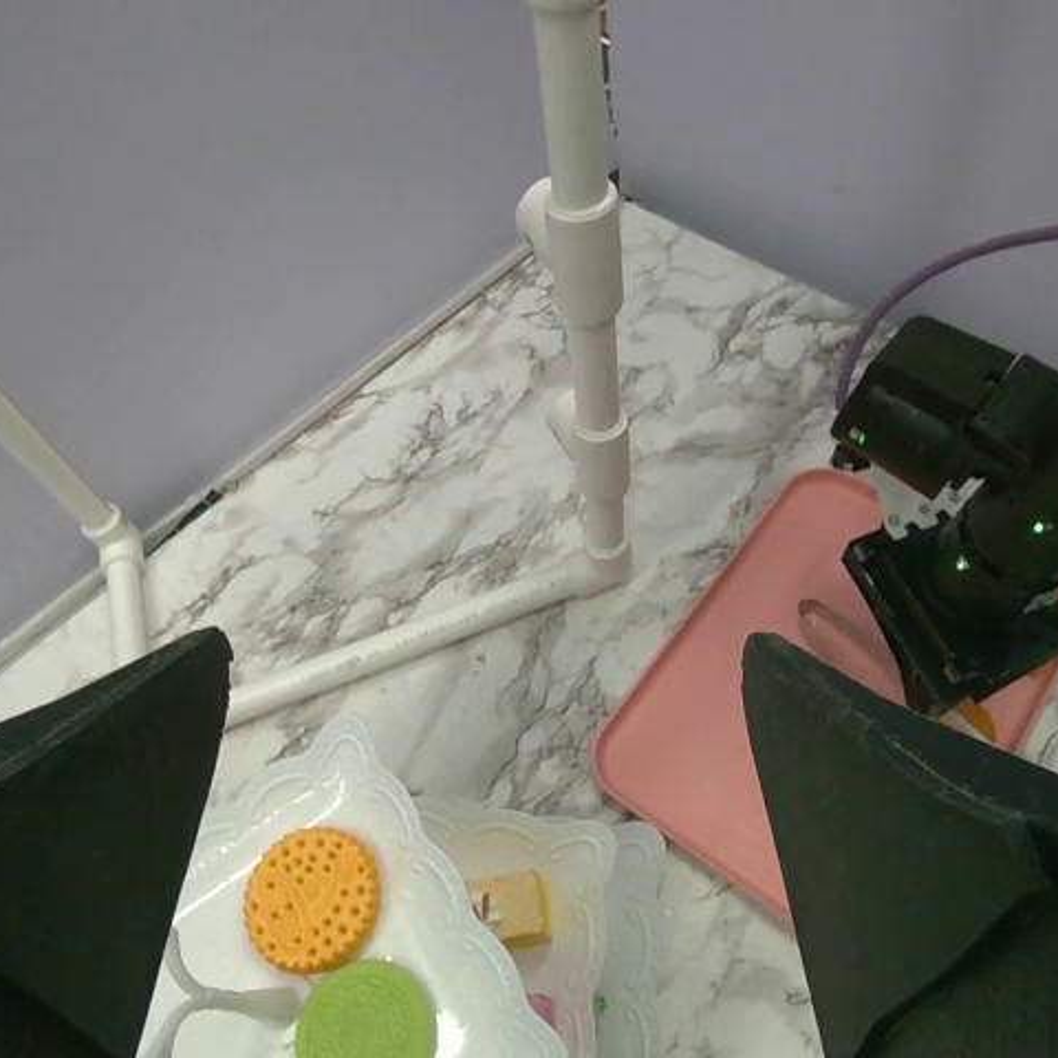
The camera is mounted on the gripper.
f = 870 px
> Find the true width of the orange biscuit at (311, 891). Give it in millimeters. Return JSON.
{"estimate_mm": 48}
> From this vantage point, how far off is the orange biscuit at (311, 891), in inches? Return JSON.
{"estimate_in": 11.8}
